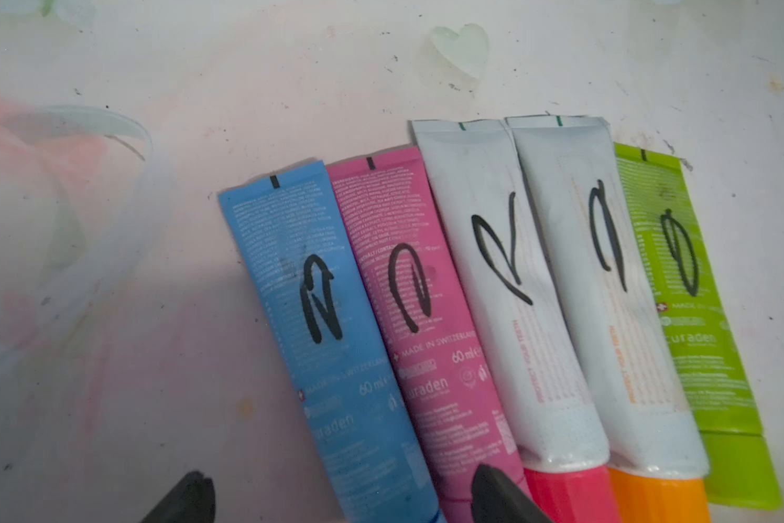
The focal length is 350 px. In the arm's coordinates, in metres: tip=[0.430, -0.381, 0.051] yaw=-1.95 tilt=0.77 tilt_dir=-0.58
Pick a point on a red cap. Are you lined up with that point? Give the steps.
Red cap: at (574, 505)
Where the gripper would land if lowered straight down: (335, 462)
Offset right in the picture ≈ 0.074 m
Offset up in the picture ≈ -0.013 m
Picture right, in the arm's axes = (cos(yaw), sin(yaw)) = (cos(-1.95), sin(-1.95)) = (-0.370, -0.929)
Picture up, in the arm's axes = (-sin(yaw), cos(yaw)) = (0.929, -0.370)
Move = offset right · picture right + offset up · picture up = 0.074 · (-0.370, -0.929) + (-0.013) · (0.929, -0.370) = (-0.039, -0.064) m
Goal = tip + move = (0.430, -0.381) + (-0.039, -0.064) = (0.391, -0.445) m
Length of the move = √((-0.039)² + (-0.064)²) = 0.075 m
Lined up (within 0.02 m)? 0.075 ≥ 0.02, so no
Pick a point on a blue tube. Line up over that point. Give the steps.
Blue tube: at (323, 330)
Where the gripper would land if lowered straight down: (335, 462)
Offset right in the picture ≈ -0.004 m
Offset up in the picture ≈ 0.038 m
Picture right, in the arm's axes = (cos(yaw), sin(yaw)) = (cos(-1.95), sin(-1.95)) = (-0.370, -0.929)
Picture up, in the arm's axes = (-sin(yaw), cos(yaw)) = (0.929, -0.370)
Move = offset right · picture right + offset up · picture up = -0.004 · (-0.370, -0.929) + 0.038 · (0.929, -0.370) = (0.037, -0.010) m
Goal = tip + move = (0.430, -0.381) + (0.037, -0.010) = (0.467, -0.391) m
Length of the move = √(0.037² + (-0.010)²) = 0.038 m
Lined up before moving (within 0.02 m)? 0.038 ≥ 0.02, so no
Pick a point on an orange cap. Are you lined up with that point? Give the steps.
Orange cap: at (660, 509)
Where the gripper would land if lowered straight down: (335, 462)
Offset right in the picture ≈ 0.108 m
Offset up in the picture ≈ -0.016 m
Picture right, in the arm's axes = (cos(yaw), sin(yaw)) = (cos(-1.95), sin(-1.95)) = (-0.370, -0.929)
Picture up, in the arm's axes = (-sin(yaw), cos(yaw)) = (0.929, -0.370)
Move = offset right · picture right + offset up · picture up = 0.108 · (-0.370, -0.929) + (-0.016) · (0.929, -0.370) = (-0.055, -0.094) m
Goal = tip + move = (0.430, -0.381) + (-0.055, -0.094) = (0.375, -0.475) m
Length of the move = √((-0.055)² + (-0.094)²) = 0.109 m
Lined up (within 0.02 m)? 0.109 ≥ 0.02, so no
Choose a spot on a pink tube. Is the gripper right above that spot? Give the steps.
Pink tube: at (417, 319)
Where the gripper would land if lowered straight down: (335, 462)
Offset right in the picture ≈ 0.030 m
Offset up in the picture ≈ 0.042 m
Picture right, in the arm's axes = (cos(yaw), sin(yaw)) = (cos(-1.95), sin(-1.95)) = (-0.370, -0.929)
Picture up, in the arm's axes = (-sin(yaw), cos(yaw)) = (0.929, -0.370)
Move = offset right · picture right + offset up · picture up = 0.030 · (-0.370, -0.929) + 0.042 · (0.929, -0.370) = (0.028, -0.043) m
Goal = tip + move = (0.430, -0.381) + (0.028, -0.043) = (0.458, -0.424) m
Length of the move = √(0.028² + (-0.043)²) = 0.051 m
Lined up (within 0.02 m)? 0.051 ≥ 0.02, so no
